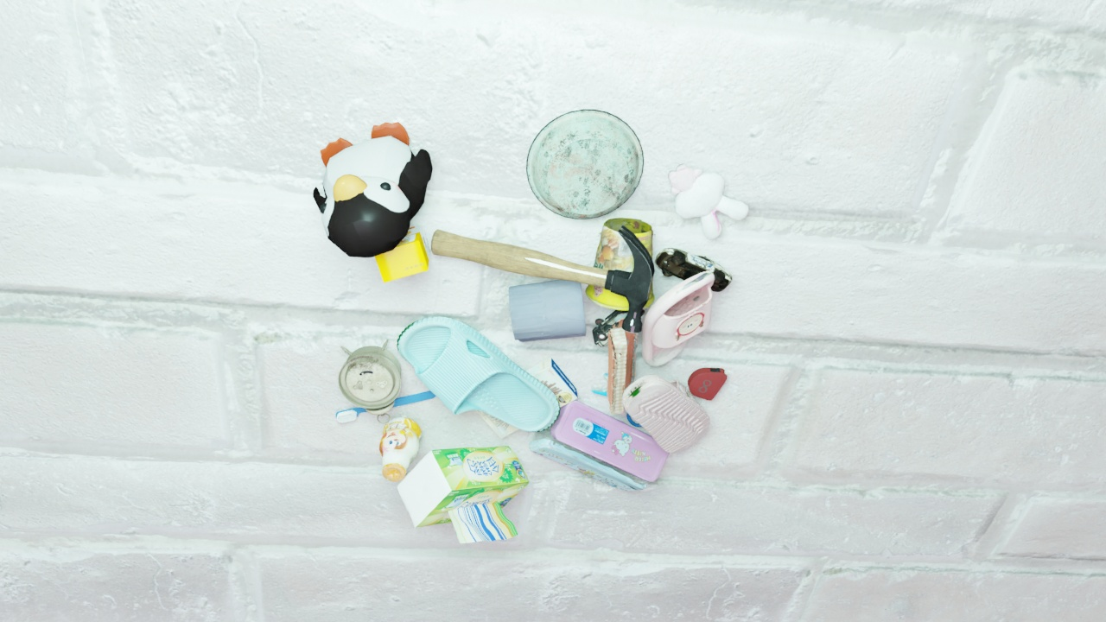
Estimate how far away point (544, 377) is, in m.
1.25
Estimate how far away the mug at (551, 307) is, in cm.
115.6
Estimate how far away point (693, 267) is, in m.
1.12
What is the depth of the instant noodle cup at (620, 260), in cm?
110.1
